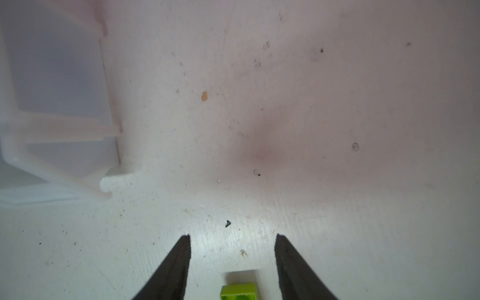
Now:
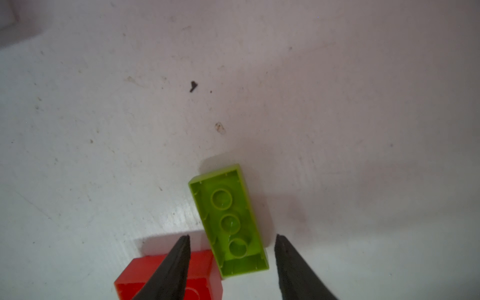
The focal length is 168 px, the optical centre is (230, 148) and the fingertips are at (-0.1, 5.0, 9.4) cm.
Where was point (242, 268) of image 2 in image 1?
out of view
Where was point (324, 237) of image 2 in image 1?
out of view
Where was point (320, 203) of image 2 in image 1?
out of view
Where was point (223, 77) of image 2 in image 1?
[249, 222]
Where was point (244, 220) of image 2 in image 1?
out of view
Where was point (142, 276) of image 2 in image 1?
out of view
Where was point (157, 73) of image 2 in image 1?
[204, 211]
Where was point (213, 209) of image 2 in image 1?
out of view
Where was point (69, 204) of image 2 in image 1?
[129, 281]
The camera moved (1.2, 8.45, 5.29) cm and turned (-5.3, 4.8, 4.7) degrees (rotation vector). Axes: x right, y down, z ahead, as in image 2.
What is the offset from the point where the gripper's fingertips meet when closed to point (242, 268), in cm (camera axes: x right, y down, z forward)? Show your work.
Same point in image 1: out of view, so can't triangulate
Estimated depth ≈ 10.8 cm
Right of the camera ≈ 0.7 cm
Down from the camera ≈ 7.2 cm
From the fingertips = (right, down, depth) - fingertips = (0.7, 7.2, 10.8) - (-0.1, 5.0, 9.4) = (0.8, 2.2, 1.4) cm
Between the fingers? no
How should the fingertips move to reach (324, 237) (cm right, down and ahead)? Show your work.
Same point in image 1: out of view, so can't triangulate
Estimated depth ≈ 11.1 cm
Right of the camera ≈ 6.2 cm
Down from the camera ≈ 5.5 cm
From the fingertips = (right, down, depth) - fingertips = (6.2, 5.5, 11.1) - (-0.1, 5.0, 9.4) = (6.3, 0.5, 1.7) cm
Between the fingers? no
